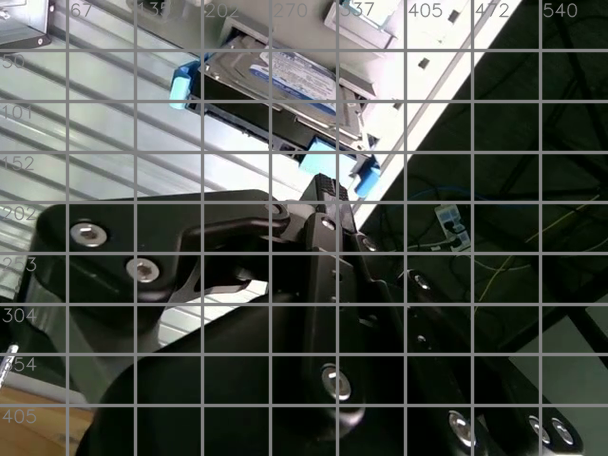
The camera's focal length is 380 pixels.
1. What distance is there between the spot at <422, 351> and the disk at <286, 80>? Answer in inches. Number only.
7.8
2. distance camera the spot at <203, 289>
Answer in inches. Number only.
4.1
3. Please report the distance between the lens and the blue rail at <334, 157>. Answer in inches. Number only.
8.0
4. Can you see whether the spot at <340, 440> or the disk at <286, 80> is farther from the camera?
disk at <286, 80>
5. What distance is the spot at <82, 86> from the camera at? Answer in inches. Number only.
13.7
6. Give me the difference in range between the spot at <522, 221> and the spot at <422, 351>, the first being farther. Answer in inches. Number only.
50.0
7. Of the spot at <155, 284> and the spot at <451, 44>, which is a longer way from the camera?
spot at <451, 44>
